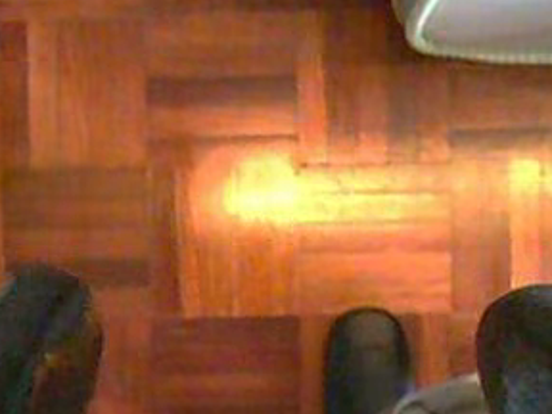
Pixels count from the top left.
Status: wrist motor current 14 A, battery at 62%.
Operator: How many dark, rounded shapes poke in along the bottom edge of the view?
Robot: There are three dark, rounded shapes.
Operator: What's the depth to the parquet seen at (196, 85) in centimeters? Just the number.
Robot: 67
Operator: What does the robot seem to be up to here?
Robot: Unclear, perhaps moving over the floor
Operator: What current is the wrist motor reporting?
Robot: 14 A
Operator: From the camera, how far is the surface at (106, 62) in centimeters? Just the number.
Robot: 67
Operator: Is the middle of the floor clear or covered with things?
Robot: The middle of the floor is clear.
